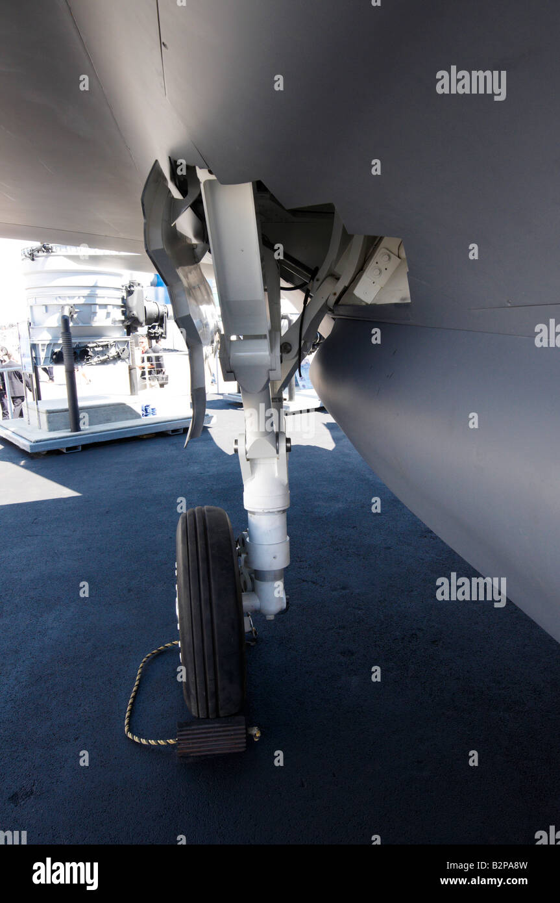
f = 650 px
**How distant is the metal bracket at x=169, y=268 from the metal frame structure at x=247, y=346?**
1.0 ft.

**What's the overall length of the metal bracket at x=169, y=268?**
2.4 ft.

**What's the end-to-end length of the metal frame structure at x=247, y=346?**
4.3 ft.

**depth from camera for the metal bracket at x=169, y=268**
5.7 ft.

